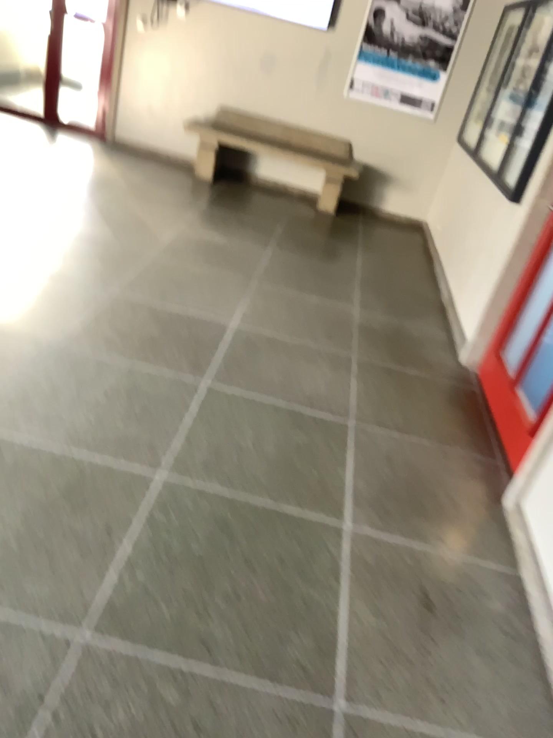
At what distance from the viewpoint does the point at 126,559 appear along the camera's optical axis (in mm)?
1862

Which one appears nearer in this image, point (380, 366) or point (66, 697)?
point (66, 697)

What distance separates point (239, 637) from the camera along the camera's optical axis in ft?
5.65

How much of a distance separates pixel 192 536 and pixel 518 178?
285 cm

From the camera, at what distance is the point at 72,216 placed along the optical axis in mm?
4387

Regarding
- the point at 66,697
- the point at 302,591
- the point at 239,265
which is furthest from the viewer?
the point at 239,265

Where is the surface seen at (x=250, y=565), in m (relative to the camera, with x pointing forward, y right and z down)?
(1.96, -0.09, 0.62)

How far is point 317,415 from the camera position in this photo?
281cm

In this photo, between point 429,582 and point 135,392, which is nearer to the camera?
point 429,582

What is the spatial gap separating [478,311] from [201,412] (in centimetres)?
200

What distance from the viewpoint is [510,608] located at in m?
2.05

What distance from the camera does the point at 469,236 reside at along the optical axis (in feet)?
14.6

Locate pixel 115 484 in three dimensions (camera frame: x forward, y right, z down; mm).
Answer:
(2123, -556, 401)

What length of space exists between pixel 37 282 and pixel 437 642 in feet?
8.63

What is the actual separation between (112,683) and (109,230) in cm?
335

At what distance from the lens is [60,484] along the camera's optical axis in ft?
6.78

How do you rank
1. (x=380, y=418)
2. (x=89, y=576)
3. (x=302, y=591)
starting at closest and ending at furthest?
(x=89, y=576) → (x=302, y=591) → (x=380, y=418)

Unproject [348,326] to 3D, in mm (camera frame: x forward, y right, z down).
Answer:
(3783, 431, -250)

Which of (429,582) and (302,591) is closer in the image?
(302,591)

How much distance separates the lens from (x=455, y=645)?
6.11 feet

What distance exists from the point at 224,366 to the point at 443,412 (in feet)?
3.67

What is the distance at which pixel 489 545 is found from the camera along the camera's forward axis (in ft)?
7.54

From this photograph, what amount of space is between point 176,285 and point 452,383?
1696mm
